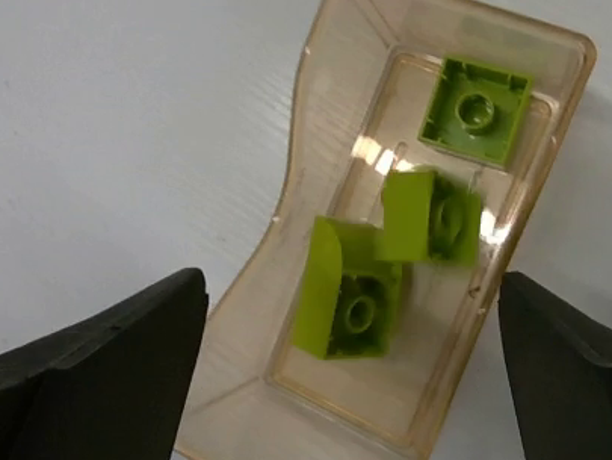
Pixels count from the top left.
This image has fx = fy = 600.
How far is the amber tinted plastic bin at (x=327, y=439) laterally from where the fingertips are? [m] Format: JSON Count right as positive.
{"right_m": -0.012}
